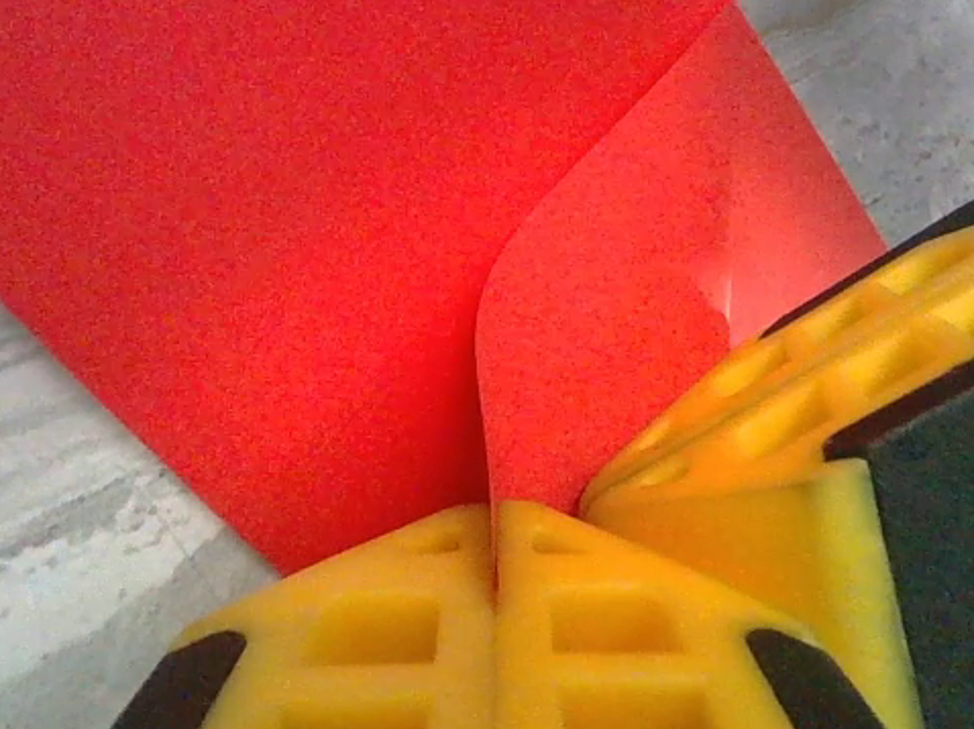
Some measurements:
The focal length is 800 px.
Before approaching the thin red paper sheet seen at (227,53), how far must I move horizontally and vertically to be lined up (mm)? Leave out the unit. Use signs: + is left and up.
[28, 54]
find the forward offset of the thin red paper sheet seen at (227,53) from the fingertips along the approach axis
(in mm) Leave out the unit.
17
